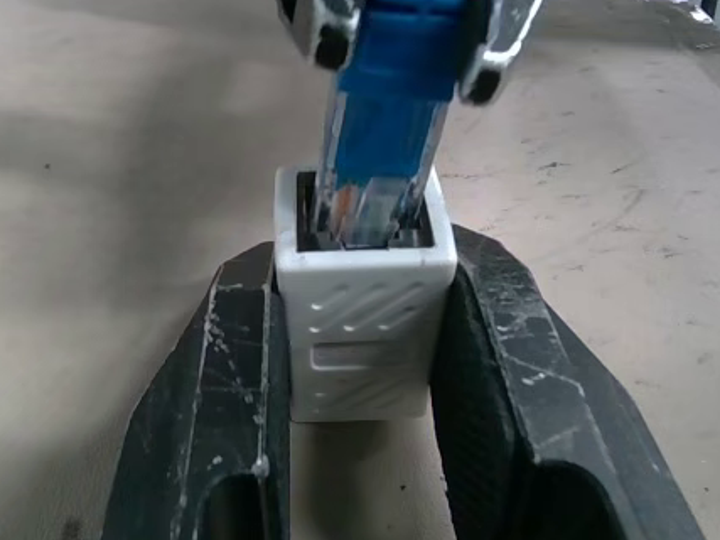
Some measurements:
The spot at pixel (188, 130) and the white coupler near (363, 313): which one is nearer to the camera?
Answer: the white coupler near (363, 313)
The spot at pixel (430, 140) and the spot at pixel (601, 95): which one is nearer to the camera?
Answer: the spot at pixel (430, 140)
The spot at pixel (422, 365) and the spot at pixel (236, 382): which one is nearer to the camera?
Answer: the spot at pixel (236, 382)
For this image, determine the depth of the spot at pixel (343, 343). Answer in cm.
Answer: around 8.2 cm
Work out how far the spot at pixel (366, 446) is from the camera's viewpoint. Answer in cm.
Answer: around 9.2 cm
